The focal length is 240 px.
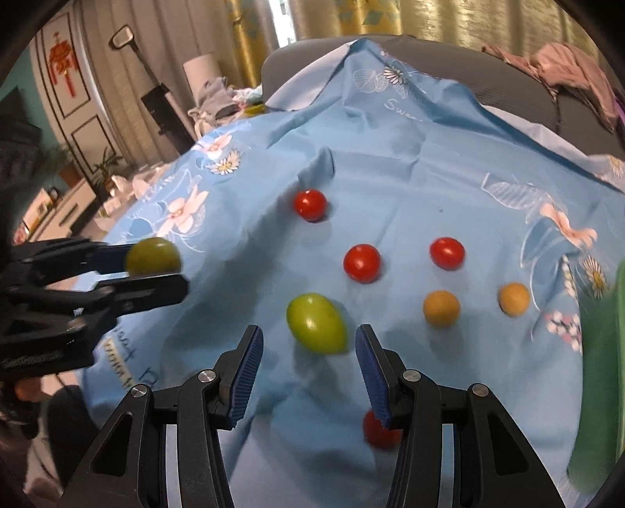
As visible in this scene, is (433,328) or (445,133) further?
(445,133)

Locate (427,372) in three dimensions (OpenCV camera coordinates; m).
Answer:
(0.075, 0.067, 0.131)

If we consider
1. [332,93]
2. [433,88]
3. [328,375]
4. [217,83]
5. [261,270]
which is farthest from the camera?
[217,83]

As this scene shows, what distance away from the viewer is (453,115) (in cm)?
35.2

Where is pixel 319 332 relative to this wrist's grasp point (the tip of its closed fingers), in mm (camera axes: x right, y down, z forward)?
(4, 1, 7)

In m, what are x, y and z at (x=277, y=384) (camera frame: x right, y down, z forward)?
(-0.022, 0.075, 0.142)

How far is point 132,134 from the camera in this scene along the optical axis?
1364 mm

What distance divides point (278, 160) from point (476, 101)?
1.364 feet

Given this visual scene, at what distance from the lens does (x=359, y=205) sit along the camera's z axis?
0.241 meters

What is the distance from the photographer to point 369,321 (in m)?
0.162

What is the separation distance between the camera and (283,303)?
0.181 metres

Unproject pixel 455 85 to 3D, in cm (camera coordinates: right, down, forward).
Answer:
(27.9, -35.2, 30.0)

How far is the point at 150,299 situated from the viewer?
3.88 inches

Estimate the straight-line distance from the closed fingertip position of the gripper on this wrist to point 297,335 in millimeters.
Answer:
16

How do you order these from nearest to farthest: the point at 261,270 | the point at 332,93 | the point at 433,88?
the point at 261,270 < the point at 433,88 < the point at 332,93

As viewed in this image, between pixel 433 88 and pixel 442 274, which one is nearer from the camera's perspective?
pixel 442 274

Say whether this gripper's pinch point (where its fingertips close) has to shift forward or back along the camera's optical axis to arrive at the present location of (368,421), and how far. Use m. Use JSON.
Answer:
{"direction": "back", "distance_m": 0.024}

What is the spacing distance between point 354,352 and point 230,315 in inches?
3.73

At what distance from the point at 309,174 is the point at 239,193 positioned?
0.094 metres

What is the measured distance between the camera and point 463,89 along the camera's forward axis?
0.299m

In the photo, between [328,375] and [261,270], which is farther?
[261,270]

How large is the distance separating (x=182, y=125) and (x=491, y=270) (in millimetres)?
1437

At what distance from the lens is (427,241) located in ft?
0.652

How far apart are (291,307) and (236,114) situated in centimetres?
65.8

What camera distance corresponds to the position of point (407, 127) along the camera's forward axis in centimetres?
30.2

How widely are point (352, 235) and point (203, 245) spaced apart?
0.152 m

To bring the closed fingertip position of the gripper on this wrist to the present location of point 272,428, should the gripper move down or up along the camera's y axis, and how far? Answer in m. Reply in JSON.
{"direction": "down", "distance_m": 0.044}
